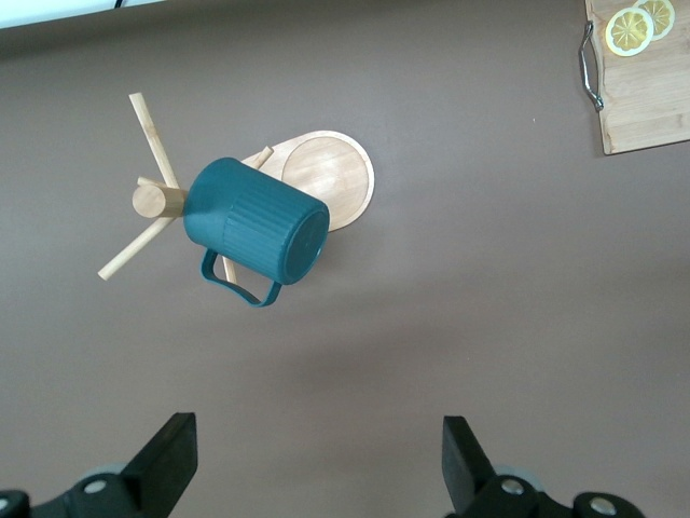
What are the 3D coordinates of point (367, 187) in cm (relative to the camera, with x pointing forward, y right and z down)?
(57.1, 2.5, -10.4)

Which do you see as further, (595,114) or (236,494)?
(236,494)

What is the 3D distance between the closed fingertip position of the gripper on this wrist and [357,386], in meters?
0.465

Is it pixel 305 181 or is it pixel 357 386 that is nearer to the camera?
pixel 305 181

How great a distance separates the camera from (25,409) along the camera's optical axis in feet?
2.031

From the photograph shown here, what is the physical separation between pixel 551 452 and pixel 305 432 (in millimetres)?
372

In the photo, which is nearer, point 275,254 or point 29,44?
point 275,254

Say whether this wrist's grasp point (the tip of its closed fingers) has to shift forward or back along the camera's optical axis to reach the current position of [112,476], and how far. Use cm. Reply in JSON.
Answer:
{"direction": "back", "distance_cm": 5.6}

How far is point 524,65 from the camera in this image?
55.8cm

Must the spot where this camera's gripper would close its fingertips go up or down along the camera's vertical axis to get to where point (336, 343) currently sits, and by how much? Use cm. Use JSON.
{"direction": "down", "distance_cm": 5.3}

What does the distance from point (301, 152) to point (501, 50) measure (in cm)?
30.2

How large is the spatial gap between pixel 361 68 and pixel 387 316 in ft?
1.124

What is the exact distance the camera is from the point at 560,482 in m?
0.632

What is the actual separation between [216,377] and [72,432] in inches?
9.35

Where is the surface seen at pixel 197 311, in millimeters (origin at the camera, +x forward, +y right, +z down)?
(601, -217, 69)

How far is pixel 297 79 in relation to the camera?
1.841 ft

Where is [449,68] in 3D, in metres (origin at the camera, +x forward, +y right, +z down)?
(0.559, 0.135, -0.262)

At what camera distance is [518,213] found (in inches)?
22.89

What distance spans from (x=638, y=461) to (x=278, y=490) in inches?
21.59

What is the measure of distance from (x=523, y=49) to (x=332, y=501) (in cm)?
70.5

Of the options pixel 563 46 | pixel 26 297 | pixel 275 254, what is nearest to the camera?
pixel 275 254

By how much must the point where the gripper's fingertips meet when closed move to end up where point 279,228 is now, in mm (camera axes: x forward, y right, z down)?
(146, -41, -89)

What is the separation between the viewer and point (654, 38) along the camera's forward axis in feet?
1.774

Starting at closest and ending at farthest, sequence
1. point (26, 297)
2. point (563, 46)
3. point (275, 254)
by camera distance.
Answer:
point (275, 254) < point (563, 46) < point (26, 297)

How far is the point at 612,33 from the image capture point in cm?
54.3

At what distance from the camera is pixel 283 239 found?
310 millimetres

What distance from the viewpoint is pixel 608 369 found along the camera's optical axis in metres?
0.610
